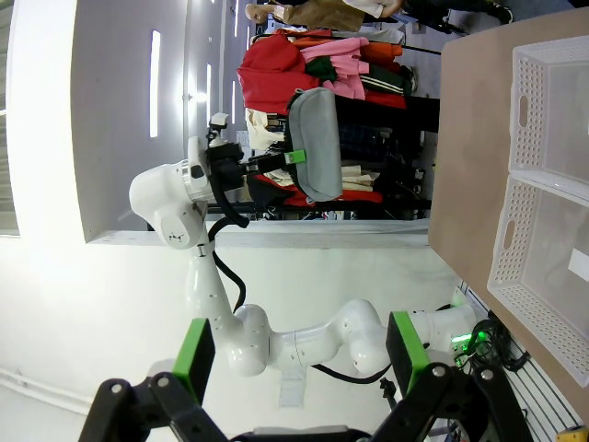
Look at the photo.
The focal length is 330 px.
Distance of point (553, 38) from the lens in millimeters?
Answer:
It's 368 mm away.
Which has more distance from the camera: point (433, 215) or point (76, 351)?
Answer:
The farther one is point (76, 351).
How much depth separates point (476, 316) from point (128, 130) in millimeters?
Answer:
About 1571 mm further away.
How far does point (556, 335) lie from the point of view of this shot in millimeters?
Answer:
It's roughly 377 mm from the lens.
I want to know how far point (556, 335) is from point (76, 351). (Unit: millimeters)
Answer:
Best guess: 2674 mm.
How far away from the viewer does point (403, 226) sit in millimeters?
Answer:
I'd estimate 2229 mm.
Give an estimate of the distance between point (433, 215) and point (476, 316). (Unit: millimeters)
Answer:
Roughly 330 mm.
